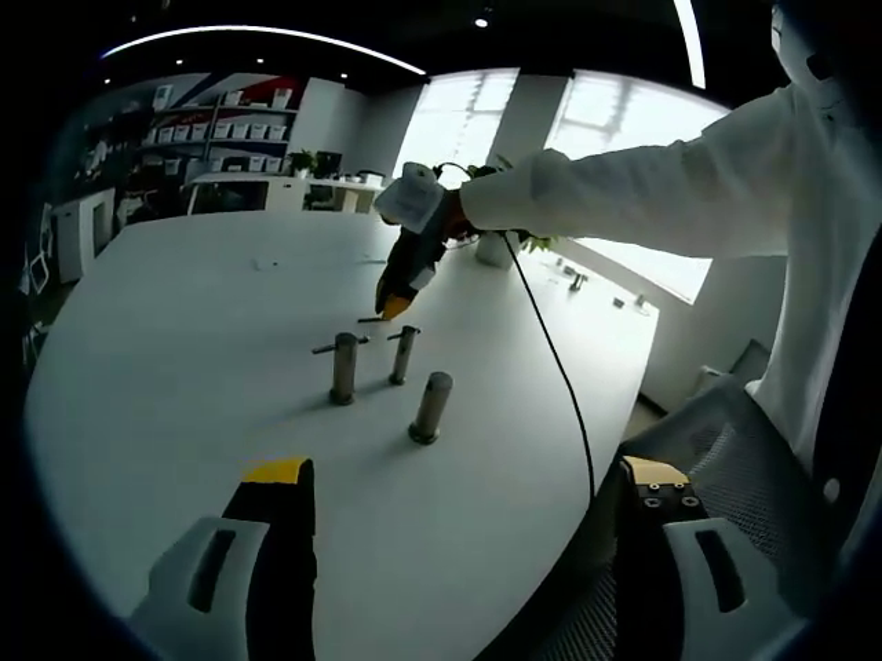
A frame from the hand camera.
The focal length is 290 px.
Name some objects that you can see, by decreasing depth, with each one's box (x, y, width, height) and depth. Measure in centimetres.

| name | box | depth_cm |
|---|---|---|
| white storage bin | [269, 125, 18, 15] | 319.9 |
| green potted plant | [287, 150, 30, 29] | 244.8 |
| green potted plant | [433, 154, 124, 116] | 88.3 |
| metal cylinder | [389, 325, 30, 61] | 26.9 |
| metal cylinder | [409, 372, 44, 73] | 23.5 |
| metal cylinder | [329, 333, 29, 72] | 21.9 |

